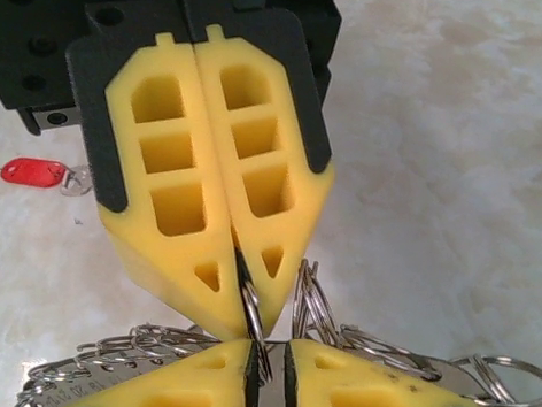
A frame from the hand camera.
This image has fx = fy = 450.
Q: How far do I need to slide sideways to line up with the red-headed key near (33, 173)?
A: left by 16.3 centimeters
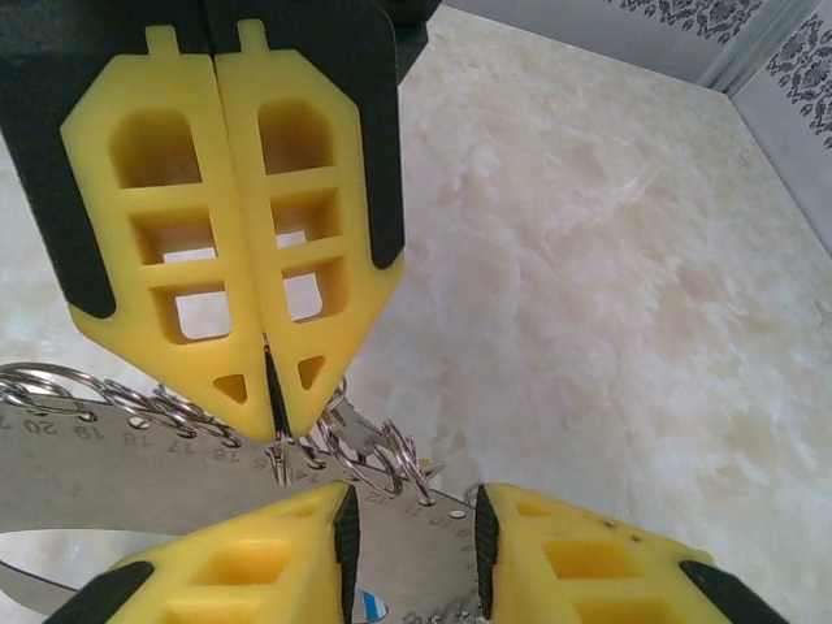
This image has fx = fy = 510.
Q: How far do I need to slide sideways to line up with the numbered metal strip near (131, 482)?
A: left by 7.0 centimeters
